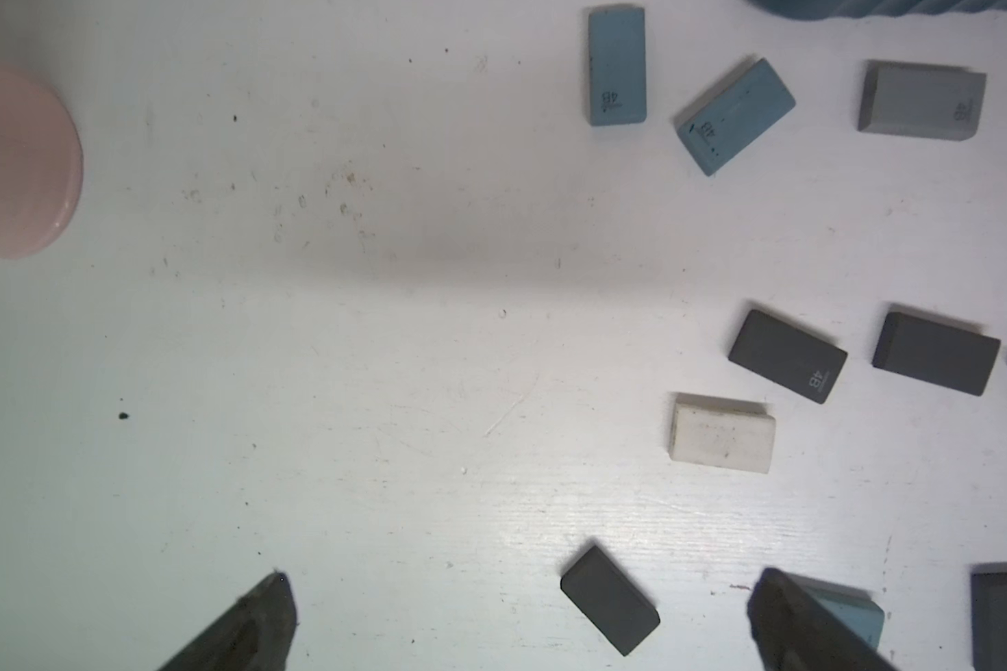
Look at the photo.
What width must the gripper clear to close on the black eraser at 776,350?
about 25 mm
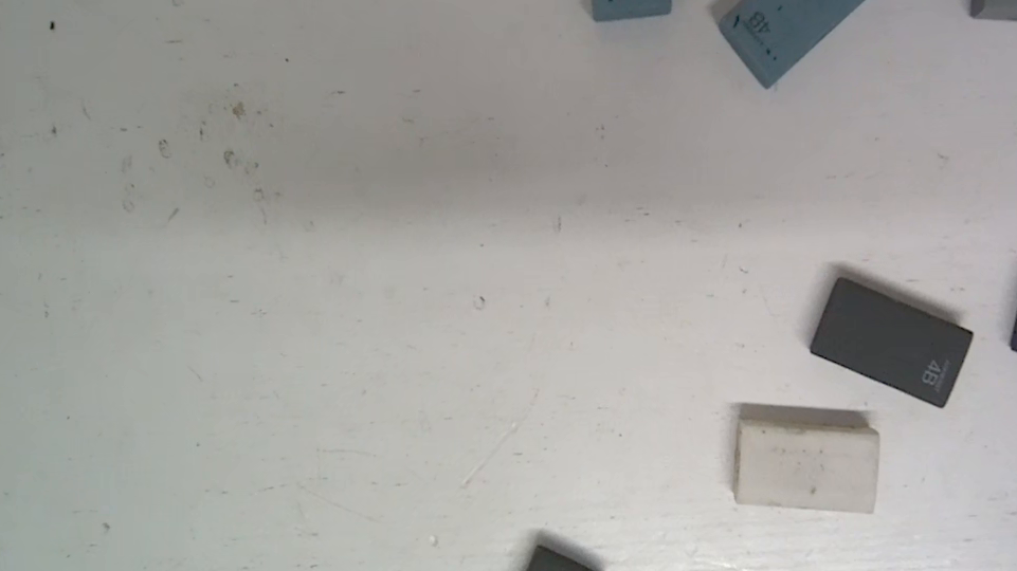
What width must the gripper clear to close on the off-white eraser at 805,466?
about 25 mm
